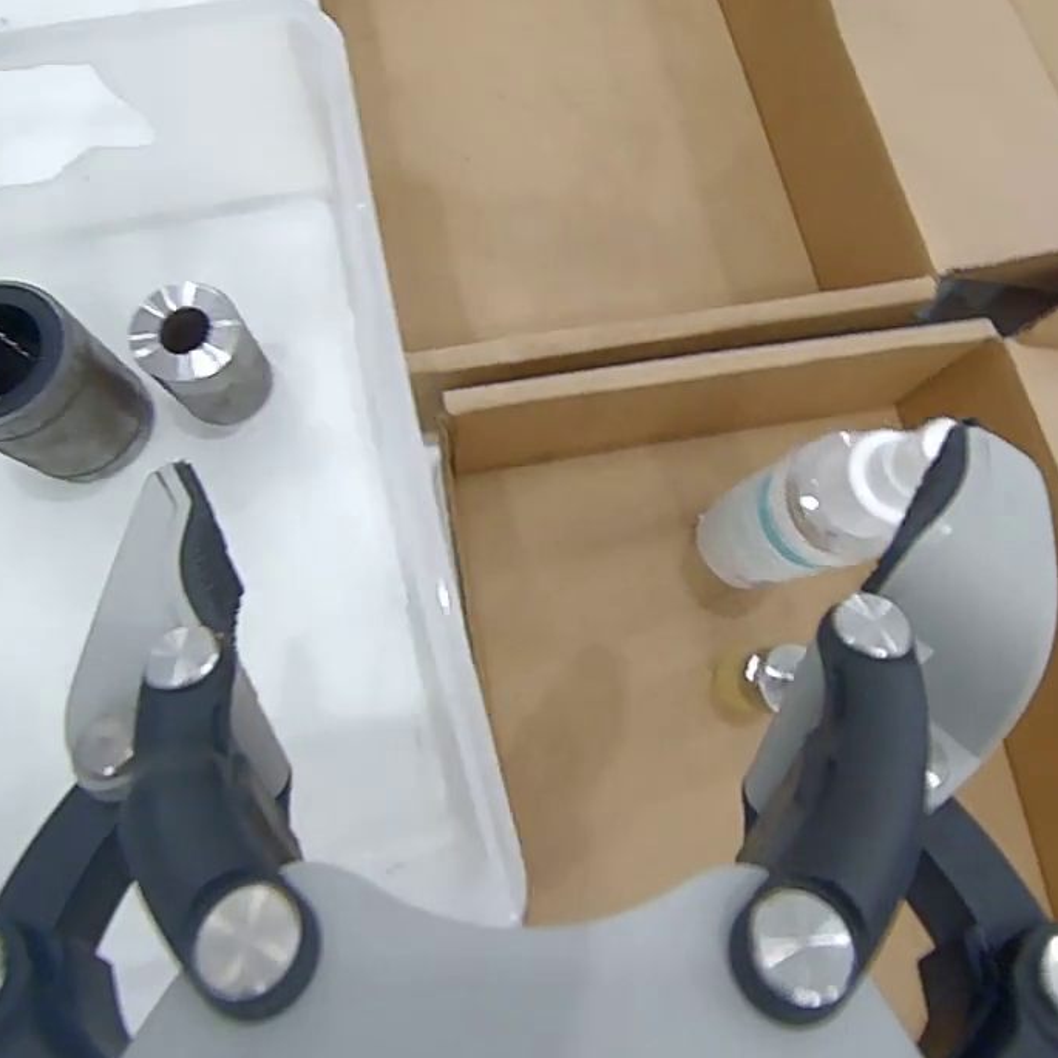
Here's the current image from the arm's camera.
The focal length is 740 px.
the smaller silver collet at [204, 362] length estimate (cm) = 5.7
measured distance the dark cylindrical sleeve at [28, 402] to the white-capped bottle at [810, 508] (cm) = 24.0
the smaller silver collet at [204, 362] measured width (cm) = 3.6
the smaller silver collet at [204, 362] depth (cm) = 25.5
